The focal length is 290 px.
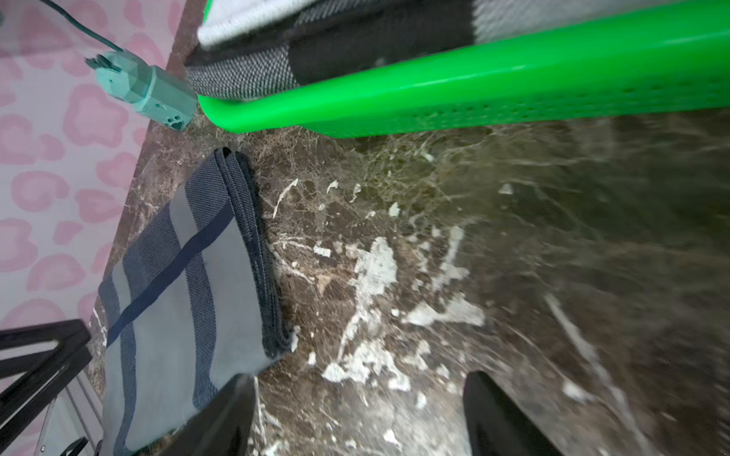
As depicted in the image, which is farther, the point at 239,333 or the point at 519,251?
the point at 239,333

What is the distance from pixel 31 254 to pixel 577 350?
66.2 cm

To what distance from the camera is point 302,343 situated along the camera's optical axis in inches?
9.10

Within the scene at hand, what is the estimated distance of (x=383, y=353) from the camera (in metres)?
0.196

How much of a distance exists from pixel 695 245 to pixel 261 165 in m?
0.310

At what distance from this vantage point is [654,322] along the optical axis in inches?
5.31

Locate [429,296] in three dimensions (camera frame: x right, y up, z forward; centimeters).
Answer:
(4.0, -4.0, 18.7)

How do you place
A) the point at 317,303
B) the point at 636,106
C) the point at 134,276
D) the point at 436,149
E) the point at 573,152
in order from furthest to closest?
the point at 134,276 > the point at 317,303 > the point at 436,149 > the point at 573,152 > the point at 636,106

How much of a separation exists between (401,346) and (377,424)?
49mm

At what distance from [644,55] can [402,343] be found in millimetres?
166

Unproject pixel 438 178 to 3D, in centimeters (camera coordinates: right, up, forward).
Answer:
(4.9, 3.1, 19.8)

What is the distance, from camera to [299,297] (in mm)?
241

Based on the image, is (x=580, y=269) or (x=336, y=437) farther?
(x=336, y=437)

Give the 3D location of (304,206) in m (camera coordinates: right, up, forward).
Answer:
(-0.053, 0.018, 0.257)

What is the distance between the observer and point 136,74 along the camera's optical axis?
33.4 centimetres

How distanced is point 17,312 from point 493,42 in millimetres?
669

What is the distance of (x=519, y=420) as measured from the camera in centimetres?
7.4

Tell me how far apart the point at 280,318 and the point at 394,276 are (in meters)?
0.103

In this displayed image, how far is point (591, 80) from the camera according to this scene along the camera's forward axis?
0.080 meters

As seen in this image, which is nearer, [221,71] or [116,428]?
[221,71]

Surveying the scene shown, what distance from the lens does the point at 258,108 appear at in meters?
0.146

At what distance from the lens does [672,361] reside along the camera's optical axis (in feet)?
0.426

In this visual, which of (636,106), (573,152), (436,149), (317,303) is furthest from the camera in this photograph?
(317,303)
